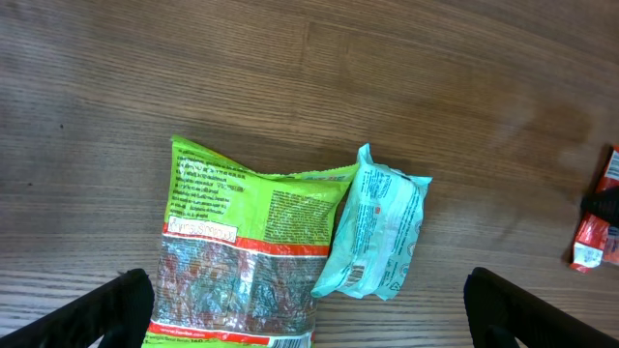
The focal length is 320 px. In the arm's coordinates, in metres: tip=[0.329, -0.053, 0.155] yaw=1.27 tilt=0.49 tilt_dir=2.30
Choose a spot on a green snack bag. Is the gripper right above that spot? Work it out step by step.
Green snack bag: pixel (248, 222)
Where the gripper would land: (258, 214)
Offset right in the picture ≈ -0.007 m
Offset up in the picture ≈ -0.006 m
Picture right, in the arm's axes = (cos(yaw), sin(yaw)) = (cos(1.27), sin(1.27)) = (0.296, 0.955)
Picture up, in the arm's axes = (-sin(yaw), cos(yaw)) = (-0.955, 0.296)
Move = offset right * picture right + offset up * picture up = -0.007 * (0.296, 0.955) + (-0.006) * (-0.955, 0.296) = (0.004, -0.008) m
Target = tip + move = (0.329, -0.053) + (0.004, -0.008) = (0.333, -0.061) m
Length of the move = sqrt(0.004^2 + (-0.008)^2) = 0.009 m
Lined up (within 0.02 m)? 0.009 < 0.02, so yes
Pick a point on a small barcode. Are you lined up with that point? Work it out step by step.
Small barcode: pixel (358, 270)
Where the gripper would land: (258, 214)
Offset right in the picture ≈ 0.076 m
Offset up in the picture ≈ -0.047 m
Picture right, in the arm's axes = (cos(yaw), sin(yaw)) = (cos(1.27), sin(1.27)) = (0.296, 0.955)
Picture up, in the arm's axes = (-sin(yaw), cos(yaw)) = (-0.955, 0.296)
Move = offset right * picture right + offset up * picture up = 0.076 * (0.296, 0.955) + (-0.047) * (-0.955, 0.296) = (0.067, 0.059) m
Target = tip + move = (0.329, -0.053) + (0.067, 0.059) = (0.396, 0.006) m
Length of the move = sqrt(0.067^2 + 0.059^2) = 0.089 m
Lined up (within 0.02 m)? 0.089 >= 0.02, so no
